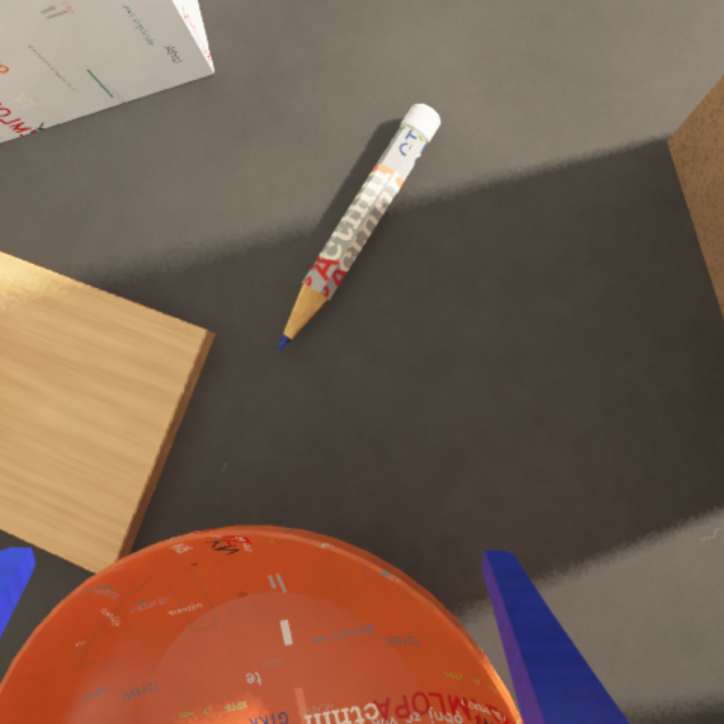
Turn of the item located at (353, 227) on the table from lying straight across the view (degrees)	58°
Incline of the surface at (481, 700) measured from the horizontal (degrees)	55°
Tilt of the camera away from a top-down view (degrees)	8°
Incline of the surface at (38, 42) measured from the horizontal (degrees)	90°
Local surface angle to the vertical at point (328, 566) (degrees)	44°
